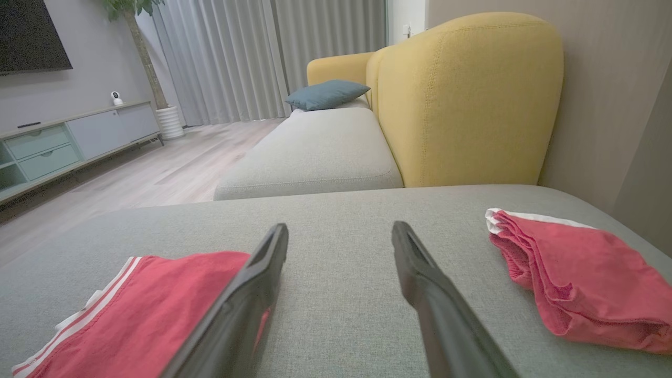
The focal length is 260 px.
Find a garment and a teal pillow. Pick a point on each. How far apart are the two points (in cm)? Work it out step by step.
Garment: at (602, 294), depth ≈ 21.9 cm
Teal pillow: at (327, 95), depth ≈ 168.9 cm
Gap in the image plane ≈ 87.7 cm
Depth gap = 168.9 − 21.9 = 147.0 cm
Distance = √(gap in the image plane² + depth gap²) = √(87.7² + 147.0²) = 171.2 cm
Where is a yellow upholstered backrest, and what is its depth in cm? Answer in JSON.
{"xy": [470, 83], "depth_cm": 51.7}
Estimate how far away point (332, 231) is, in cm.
39.0
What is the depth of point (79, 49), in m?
2.260
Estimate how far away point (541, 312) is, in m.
0.229
